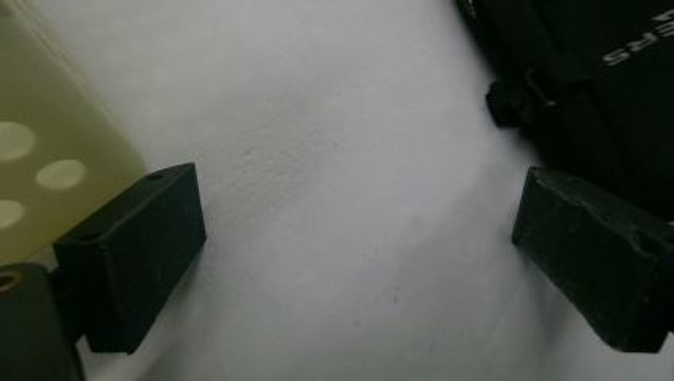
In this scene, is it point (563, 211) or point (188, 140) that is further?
point (188, 140)

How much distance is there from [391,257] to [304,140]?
0.046 metres

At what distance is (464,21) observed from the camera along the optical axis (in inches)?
5.25

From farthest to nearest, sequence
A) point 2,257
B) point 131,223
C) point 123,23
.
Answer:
point 123,23 → point 2,257 → point 131,223

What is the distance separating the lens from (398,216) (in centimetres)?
10.0

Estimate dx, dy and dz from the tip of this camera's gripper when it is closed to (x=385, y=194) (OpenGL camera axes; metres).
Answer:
(0.005, 0.001, 0.009)

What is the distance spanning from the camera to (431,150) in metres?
0.110

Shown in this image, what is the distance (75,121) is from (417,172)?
0.289 feet

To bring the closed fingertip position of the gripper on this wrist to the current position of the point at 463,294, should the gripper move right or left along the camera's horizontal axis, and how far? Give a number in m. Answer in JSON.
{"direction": "right", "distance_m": 0.024}

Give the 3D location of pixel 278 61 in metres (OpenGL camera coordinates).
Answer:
(-0.021, 0.047, -0.123)

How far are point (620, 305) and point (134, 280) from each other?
87mm

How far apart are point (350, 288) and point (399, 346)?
19 millimetres

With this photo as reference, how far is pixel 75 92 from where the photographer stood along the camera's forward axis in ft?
0.237

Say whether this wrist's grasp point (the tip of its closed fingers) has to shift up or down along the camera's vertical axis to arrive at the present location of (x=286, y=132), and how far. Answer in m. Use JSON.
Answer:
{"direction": "up", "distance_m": 0.021}

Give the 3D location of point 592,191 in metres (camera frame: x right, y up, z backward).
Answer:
(0.053, 0.000, -0.071)

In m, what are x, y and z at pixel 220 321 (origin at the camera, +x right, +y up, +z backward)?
(-0.030, -0.033, -0.088)

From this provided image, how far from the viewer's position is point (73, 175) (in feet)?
0.268

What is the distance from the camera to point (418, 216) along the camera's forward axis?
100 millimetres

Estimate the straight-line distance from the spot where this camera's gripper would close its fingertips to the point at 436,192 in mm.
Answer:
21

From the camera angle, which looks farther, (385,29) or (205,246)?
(385,29)

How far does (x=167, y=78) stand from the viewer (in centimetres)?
12.0

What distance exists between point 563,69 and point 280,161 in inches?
3.17

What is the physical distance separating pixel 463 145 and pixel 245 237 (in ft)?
0.240

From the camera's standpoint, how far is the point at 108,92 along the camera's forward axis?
4.60 inches

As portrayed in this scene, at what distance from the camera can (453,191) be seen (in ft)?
0.341

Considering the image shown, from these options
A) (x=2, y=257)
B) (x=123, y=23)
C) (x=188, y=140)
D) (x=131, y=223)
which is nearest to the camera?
(x=131, y=223)

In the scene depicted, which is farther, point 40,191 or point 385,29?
point 385,29
